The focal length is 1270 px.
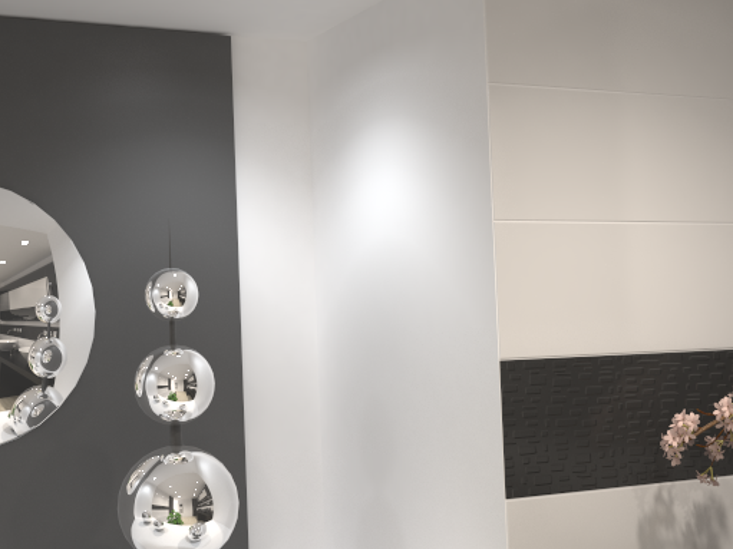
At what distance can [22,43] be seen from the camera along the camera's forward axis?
2970 mm

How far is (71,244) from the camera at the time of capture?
2.99 meters

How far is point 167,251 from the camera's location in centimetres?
310

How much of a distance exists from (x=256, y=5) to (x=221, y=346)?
83 centimetres

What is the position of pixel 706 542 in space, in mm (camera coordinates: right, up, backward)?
(738, -583, -2769)

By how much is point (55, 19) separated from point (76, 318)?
715 mm

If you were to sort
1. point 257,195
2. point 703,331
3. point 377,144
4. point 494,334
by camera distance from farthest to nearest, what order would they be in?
point 257,195 → point 377,144 → point 703,331 → point 494,334

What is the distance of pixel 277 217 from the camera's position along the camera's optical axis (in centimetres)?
327

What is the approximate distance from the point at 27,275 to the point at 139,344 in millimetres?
322

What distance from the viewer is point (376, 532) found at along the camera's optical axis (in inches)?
119

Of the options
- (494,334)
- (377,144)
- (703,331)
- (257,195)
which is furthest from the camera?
(257,195)

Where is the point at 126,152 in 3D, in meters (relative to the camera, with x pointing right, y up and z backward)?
(-0.58, 0.29, -3.07)

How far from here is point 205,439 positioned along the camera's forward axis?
311cm

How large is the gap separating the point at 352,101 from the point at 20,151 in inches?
31.5

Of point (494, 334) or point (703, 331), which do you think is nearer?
point (494, 334)

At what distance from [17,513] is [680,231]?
1.62 m

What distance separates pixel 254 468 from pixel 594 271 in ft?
3.43

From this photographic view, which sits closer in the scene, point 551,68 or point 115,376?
point 551,68

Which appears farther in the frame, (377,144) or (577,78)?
(377,144)

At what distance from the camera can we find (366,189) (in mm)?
3052

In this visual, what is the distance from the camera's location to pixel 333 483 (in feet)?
10.6

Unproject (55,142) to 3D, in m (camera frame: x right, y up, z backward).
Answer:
(-0.73, 0.31, -2.99)

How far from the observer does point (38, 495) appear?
2.92 m
